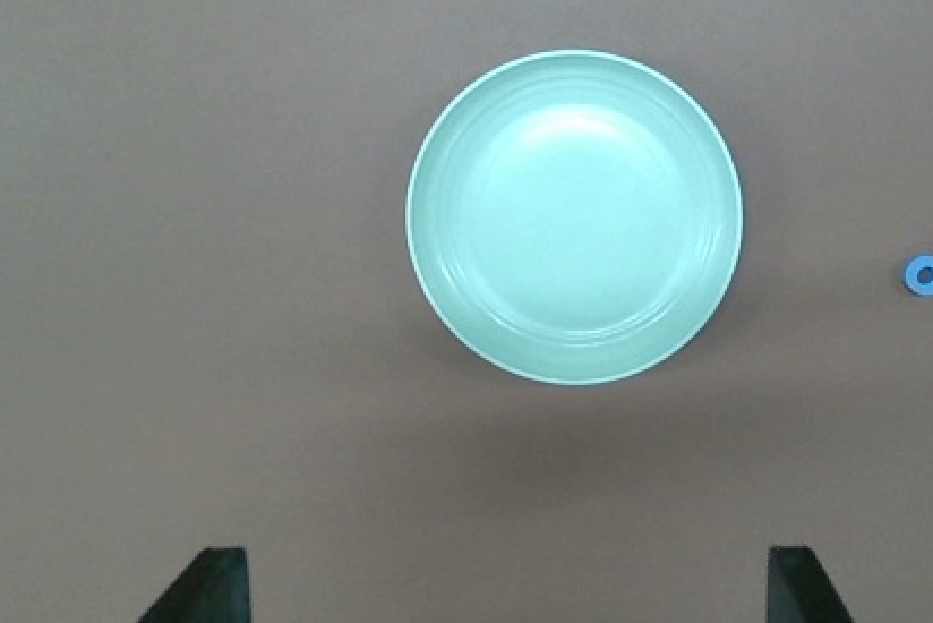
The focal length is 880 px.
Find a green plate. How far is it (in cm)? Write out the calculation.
Pixel: (574, 218)
Opposite edges: (406, 218), (743, 218)
Span in the image = 743 - 406 = 337 px
Physical span ≈ 19.8 cm
Depth = focal length · physical span / span in the image = 880 · 19.8 / 337 = 51.7 cm
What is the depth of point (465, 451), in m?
0.560
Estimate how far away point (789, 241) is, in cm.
53.7
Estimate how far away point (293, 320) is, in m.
0.553
